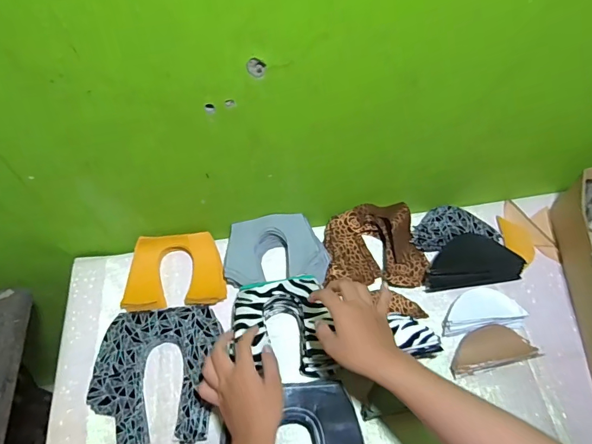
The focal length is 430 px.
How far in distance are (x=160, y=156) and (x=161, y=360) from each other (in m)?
0.31

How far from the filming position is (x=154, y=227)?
71.4cm

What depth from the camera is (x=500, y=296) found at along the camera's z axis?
2.159 feet

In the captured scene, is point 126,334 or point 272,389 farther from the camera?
point 126,334

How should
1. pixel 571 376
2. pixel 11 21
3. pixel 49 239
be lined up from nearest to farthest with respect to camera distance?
pixel 11 21 → pixel 571 376 → pixel 49 239

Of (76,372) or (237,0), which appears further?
(76,372)

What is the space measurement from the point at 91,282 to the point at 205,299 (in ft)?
0.64

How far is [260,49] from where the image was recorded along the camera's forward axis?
0.45 m

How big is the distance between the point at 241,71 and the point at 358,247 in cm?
34.7

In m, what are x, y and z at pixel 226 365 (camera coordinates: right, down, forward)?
(-0.083, 0.172, 0.510)

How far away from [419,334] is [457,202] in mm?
279

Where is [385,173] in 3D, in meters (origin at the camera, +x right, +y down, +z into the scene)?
(0.139, -0.075, 0.676)

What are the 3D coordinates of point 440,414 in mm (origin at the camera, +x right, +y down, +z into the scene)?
(143, 191, 422)

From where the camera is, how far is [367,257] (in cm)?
69.8

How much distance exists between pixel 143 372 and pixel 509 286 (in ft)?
1.89

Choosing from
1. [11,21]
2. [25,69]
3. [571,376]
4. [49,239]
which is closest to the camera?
[11,21]

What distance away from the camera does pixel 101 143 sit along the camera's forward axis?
54.1cm

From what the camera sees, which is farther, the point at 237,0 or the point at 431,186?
the point at 431,186

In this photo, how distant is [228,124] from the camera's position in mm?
534

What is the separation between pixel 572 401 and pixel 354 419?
0.985 ft

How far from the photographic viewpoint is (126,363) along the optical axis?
2.018 feet

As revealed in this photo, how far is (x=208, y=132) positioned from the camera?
0.54m

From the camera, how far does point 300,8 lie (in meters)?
0.42
